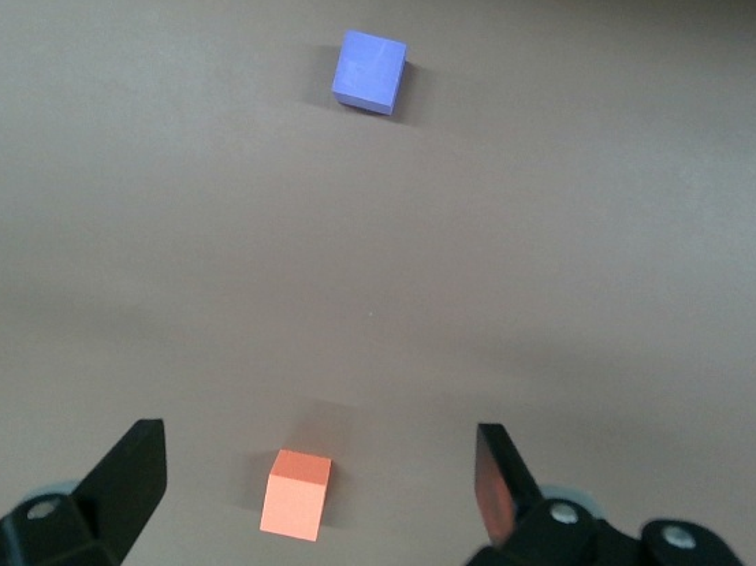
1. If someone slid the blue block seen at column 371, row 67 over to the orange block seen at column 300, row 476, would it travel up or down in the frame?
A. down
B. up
A
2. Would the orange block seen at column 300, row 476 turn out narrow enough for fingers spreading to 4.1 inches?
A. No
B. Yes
B
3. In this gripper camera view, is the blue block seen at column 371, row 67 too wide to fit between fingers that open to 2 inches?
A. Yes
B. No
A
